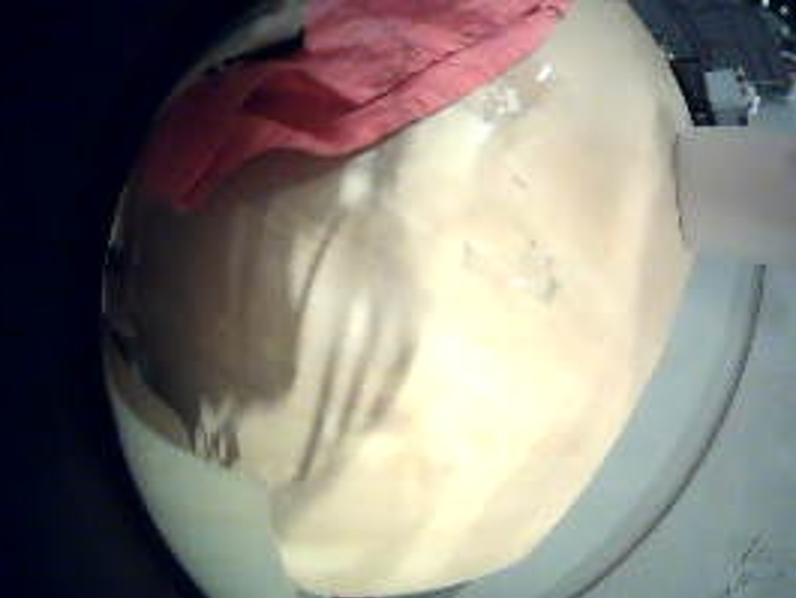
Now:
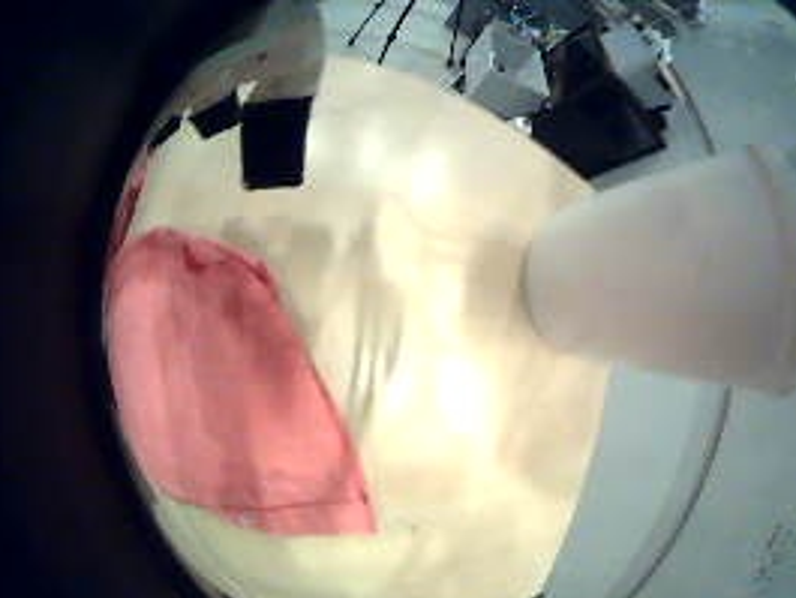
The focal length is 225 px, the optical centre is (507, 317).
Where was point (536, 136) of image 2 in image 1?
hidden
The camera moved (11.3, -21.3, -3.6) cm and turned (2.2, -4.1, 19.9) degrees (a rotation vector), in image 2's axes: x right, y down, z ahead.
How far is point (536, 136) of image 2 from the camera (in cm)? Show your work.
In image 1: hidden, so can't triangulate
Depth by eye: about 86.0 cm
